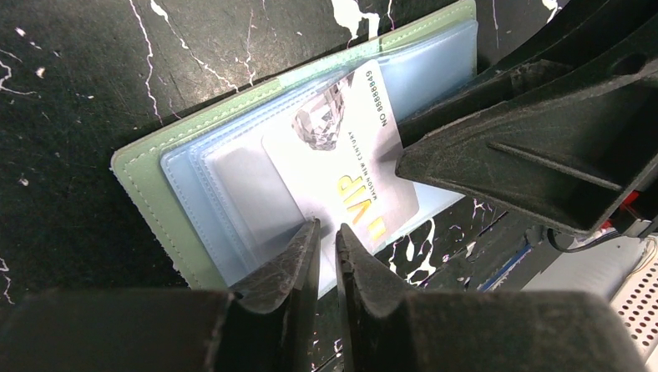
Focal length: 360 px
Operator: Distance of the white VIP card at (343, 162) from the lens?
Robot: 14.6 cm
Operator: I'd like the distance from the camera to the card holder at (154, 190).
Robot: 11.1 cm
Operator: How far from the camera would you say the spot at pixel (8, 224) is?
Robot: 9.6 cm
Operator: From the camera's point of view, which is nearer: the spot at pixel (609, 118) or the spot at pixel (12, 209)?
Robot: the spot at pixel (12, 209)
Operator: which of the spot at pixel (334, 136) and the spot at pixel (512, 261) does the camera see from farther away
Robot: the spot at pixel (512, 261)
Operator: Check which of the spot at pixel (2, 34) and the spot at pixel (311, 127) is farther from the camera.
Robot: the spot at pixel (311, 127)
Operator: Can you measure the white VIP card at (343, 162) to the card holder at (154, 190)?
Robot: 7.0 cm
